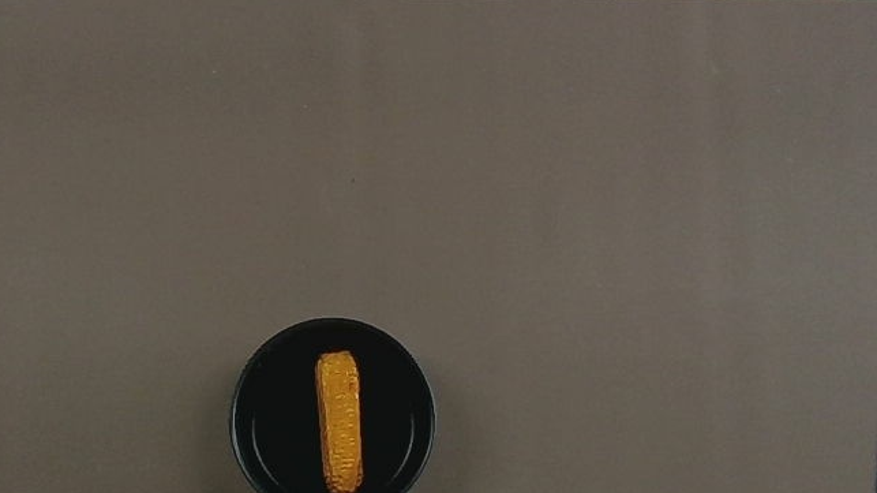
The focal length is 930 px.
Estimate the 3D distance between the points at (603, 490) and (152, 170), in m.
0.53
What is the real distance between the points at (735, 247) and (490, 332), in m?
0.25
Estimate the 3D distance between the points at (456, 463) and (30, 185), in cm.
48.4
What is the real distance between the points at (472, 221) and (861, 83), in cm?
41.5
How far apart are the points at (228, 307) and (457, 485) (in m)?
0.27
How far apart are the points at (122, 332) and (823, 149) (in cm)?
70.4
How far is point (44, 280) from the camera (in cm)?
88.8
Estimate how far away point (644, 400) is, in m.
0.88
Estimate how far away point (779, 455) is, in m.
0.87
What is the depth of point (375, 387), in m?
0.87
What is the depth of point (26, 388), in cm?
87.5
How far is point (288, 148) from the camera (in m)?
0.91
